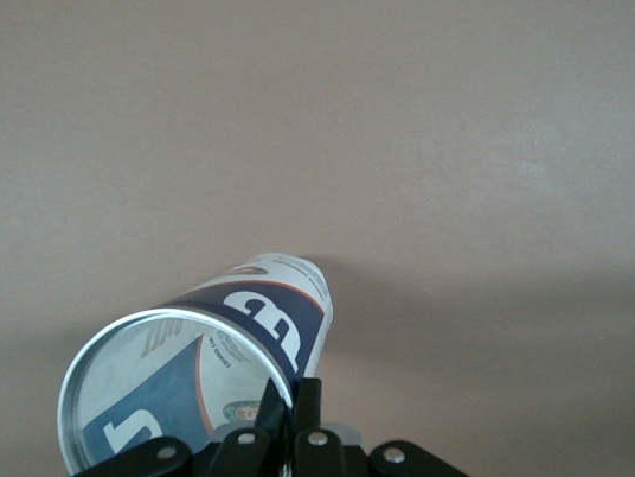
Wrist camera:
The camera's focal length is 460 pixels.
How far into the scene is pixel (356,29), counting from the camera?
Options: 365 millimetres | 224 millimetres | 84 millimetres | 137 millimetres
365 millimetres
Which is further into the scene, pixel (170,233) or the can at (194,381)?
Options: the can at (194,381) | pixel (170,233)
pixel (170,233)
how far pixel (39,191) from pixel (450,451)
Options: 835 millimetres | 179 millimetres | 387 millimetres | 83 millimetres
387 millimetres
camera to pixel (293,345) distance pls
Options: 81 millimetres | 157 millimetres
157 millimetres
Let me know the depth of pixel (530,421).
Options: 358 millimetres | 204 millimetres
358 millimetres
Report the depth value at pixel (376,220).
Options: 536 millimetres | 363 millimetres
363 millimetres
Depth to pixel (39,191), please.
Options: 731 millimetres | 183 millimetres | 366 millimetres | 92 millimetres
366 millimetres
